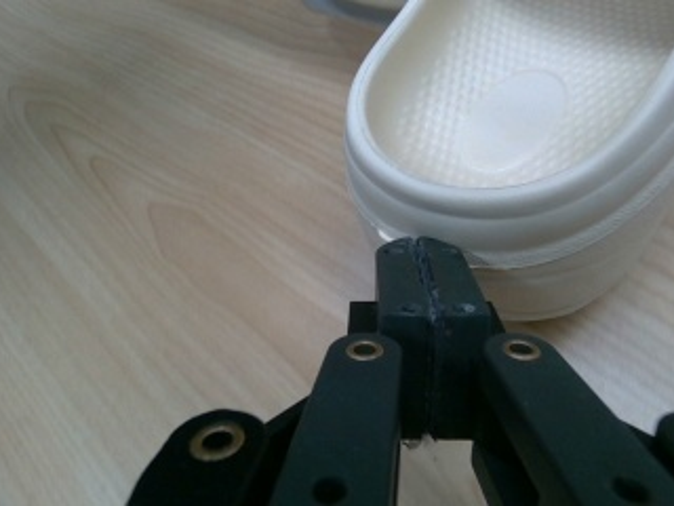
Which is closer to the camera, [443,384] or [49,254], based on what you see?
[443,384]

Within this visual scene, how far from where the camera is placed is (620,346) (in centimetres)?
12.5

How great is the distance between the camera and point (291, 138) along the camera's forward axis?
0.21m

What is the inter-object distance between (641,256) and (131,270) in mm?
192

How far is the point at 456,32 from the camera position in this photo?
158 millimetres

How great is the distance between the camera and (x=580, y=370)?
0.413 ft

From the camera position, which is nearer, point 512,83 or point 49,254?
point 512,83

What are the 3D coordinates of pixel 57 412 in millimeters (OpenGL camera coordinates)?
(-102, -58, -177)

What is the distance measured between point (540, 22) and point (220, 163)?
0.475ft

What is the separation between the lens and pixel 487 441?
0.235 ft

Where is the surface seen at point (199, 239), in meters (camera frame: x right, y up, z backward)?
(-0.057, 0.006, -0.197)

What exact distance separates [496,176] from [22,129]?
280mm

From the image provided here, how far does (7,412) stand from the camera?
0.604 feet

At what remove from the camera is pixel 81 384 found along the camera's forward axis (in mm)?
179

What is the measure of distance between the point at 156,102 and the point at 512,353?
243 mm

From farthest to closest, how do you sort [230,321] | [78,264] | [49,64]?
[49,64] > [78,264] > [230,321]

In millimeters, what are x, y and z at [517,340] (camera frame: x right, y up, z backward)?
(29, -14, -72)

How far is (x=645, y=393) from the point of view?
0.12 meters

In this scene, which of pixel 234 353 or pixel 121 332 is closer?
pixel 234 353

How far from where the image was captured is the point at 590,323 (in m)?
0.13

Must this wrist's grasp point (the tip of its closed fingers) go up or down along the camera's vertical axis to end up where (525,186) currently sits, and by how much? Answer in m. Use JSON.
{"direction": "up", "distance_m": 0.019}

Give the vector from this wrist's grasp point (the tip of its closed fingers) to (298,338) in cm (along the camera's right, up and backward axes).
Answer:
(-3.2, -2.3, -4.9)

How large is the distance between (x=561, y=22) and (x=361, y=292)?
0.381ft

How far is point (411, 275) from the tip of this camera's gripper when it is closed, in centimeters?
2.3

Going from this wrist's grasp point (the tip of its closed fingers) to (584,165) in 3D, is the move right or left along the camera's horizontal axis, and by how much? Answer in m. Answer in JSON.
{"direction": "right", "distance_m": 0.028}

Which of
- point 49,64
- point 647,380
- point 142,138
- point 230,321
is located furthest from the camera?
point 49,64

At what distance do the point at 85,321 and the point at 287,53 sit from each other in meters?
0.16
